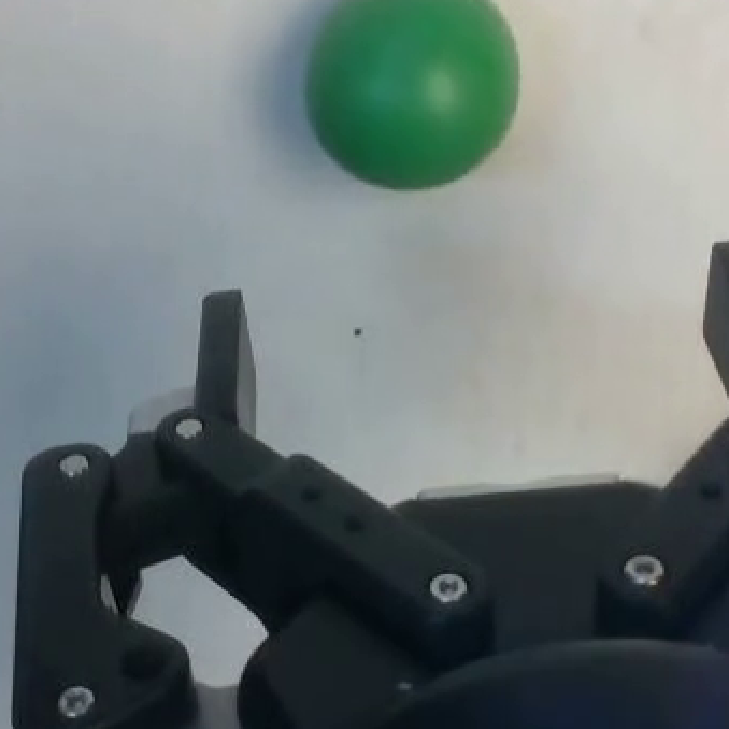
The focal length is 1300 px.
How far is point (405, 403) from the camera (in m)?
0.345
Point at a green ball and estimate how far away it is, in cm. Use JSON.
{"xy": [413, 76], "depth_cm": 25.2}
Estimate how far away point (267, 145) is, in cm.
30.3
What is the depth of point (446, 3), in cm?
25.4
